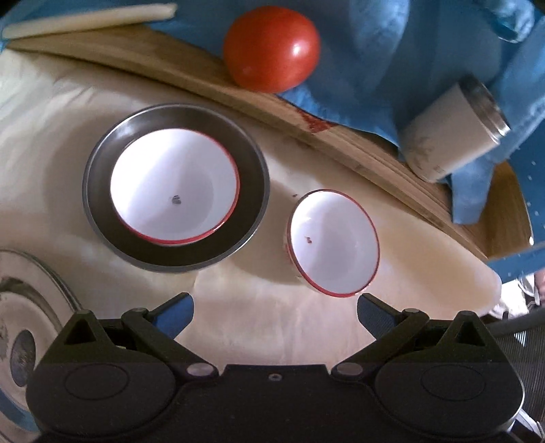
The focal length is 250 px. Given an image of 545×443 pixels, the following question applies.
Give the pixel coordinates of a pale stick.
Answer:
[89,20]

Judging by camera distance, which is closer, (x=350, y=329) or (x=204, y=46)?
(x=204, y=46)

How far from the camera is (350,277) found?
21.3 centimetres

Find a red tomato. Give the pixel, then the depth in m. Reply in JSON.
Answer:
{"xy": [272, 49], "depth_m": 0.131}

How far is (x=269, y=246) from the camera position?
0.214 metres

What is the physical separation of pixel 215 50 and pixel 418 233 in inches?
10.30

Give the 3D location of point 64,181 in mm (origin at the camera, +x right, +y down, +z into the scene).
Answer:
(-181, -48, 156)

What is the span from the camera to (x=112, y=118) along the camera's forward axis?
184mm

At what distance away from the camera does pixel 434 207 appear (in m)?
0.224

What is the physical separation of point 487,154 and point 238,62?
276mm

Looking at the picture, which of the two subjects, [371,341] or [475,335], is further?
[371,341]

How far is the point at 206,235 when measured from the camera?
158 millimetres

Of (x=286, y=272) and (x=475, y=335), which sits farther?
(x=286, y=272)

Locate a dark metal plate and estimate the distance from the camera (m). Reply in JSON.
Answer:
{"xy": [245, 190], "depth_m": 0.174}

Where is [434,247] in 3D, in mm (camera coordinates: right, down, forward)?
(169, 10, 241)

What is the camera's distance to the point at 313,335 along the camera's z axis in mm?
208

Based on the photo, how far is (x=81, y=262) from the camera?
150 mm

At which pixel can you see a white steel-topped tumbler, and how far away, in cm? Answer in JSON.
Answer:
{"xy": [456, 129], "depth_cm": 16.3}

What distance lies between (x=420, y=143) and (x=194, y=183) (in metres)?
0.199

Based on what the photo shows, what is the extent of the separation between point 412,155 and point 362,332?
17.7 centimetres

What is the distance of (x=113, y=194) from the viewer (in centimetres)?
13.9
